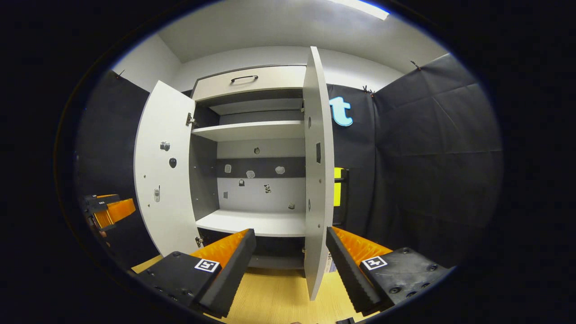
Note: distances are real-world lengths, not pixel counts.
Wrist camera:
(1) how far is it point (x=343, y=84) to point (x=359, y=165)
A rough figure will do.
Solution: ~29 in.
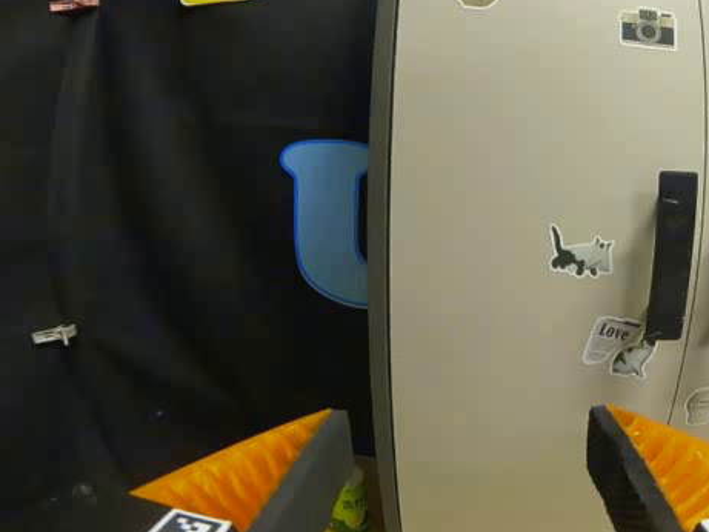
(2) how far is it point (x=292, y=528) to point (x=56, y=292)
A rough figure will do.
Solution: ~37 in.
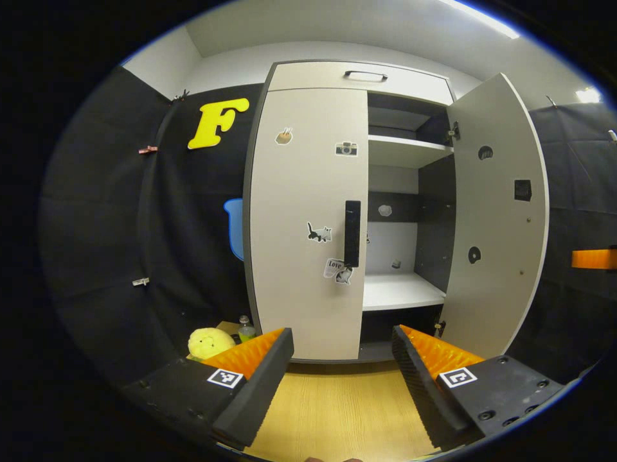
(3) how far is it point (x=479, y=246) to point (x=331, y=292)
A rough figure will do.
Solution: ~14 in.
